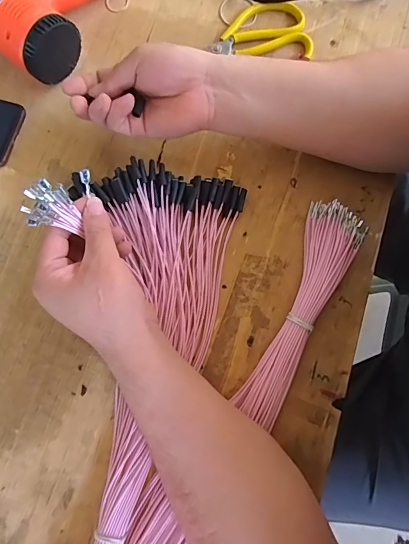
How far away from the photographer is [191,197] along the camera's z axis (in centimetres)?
40.4

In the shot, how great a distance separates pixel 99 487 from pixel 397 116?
445mm

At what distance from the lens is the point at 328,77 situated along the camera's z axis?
348mm

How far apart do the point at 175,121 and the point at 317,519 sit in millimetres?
362

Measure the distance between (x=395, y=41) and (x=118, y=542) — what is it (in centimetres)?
59.8

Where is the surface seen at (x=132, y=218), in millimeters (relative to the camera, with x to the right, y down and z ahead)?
(-75, -56, 395)

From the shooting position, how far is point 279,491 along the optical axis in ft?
1.036

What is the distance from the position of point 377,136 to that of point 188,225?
200 millimetres

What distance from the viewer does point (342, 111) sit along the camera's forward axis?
14.20 inches

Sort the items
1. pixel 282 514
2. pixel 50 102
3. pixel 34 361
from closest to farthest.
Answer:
pixel 282 514 → pixel 34 361 → pixel 50 102

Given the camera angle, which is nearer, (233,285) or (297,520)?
(297,520)

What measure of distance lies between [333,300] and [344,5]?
1.160ft

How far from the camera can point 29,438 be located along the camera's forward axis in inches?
14.90

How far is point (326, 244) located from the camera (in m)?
0.392

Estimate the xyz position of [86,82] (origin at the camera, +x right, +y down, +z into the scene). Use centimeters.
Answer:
(-11.9, -19.0, 37.5)

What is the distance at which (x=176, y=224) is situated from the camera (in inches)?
15.93

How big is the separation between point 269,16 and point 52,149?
0.305 meters

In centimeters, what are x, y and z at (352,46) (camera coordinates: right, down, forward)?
(17.3, -26.7, 45.8)

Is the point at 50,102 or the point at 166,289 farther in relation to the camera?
the point at 50,102

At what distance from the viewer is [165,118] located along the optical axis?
36.0cm

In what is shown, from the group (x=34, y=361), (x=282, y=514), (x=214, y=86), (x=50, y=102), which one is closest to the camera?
(x=282, y=514)

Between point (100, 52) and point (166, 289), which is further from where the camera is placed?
point (100, 52)

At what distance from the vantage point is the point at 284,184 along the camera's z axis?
17.01 inches
